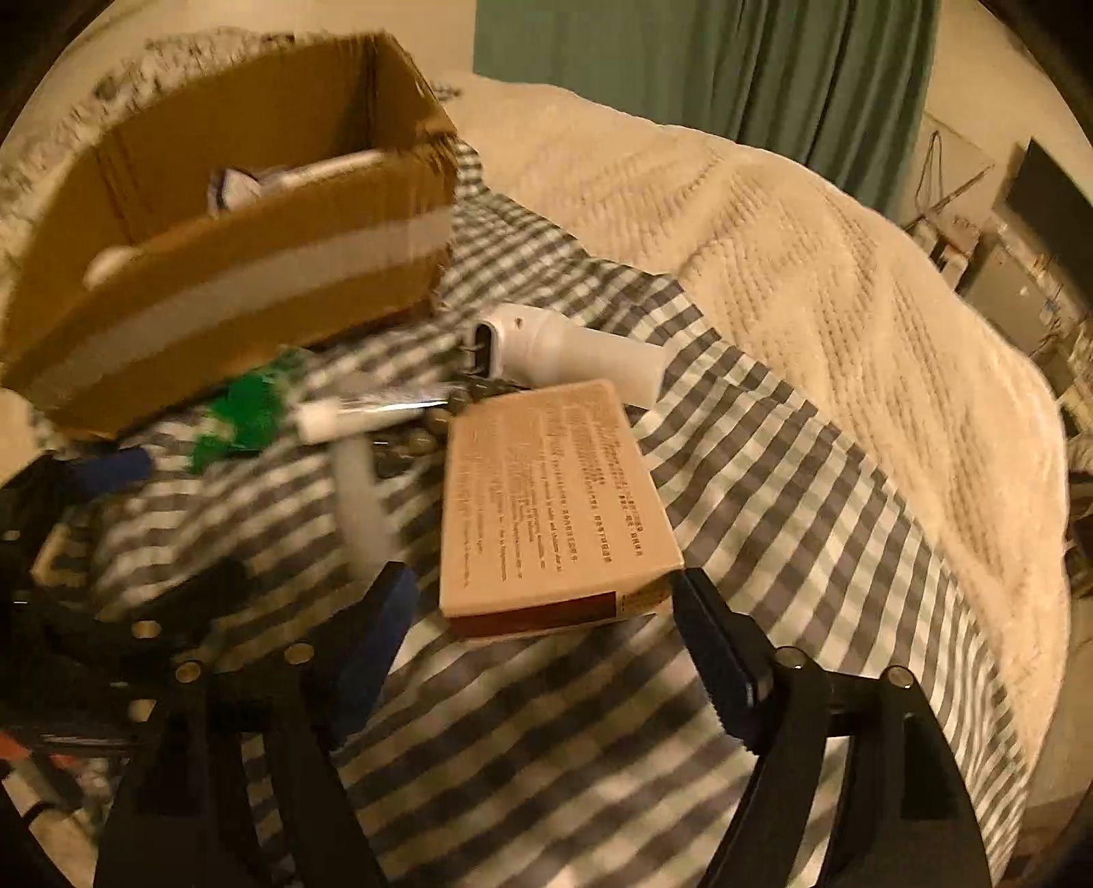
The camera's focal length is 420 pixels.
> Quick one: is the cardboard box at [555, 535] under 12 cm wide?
yes
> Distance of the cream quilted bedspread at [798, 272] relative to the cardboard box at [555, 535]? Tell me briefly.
Close to 29.6 cm.
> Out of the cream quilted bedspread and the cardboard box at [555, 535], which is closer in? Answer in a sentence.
The cardboard box sits closer.
